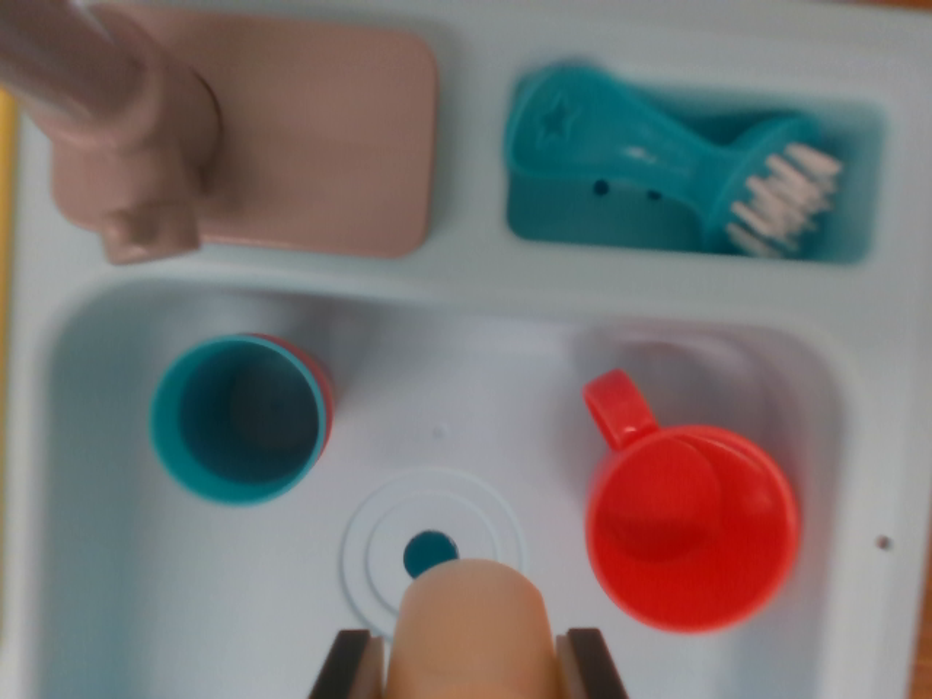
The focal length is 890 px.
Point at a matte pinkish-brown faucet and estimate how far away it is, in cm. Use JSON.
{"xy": [131, 133], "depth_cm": 15.6}
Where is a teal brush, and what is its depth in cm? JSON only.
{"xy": [677, 163], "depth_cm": 22.9}
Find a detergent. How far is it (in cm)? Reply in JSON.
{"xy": [469, 632], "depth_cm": 14.6}
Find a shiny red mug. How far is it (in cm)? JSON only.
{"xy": [690, 524], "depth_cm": 28.5}
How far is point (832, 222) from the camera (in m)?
0.238
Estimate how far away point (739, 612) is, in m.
0.249
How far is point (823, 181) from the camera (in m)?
0.233
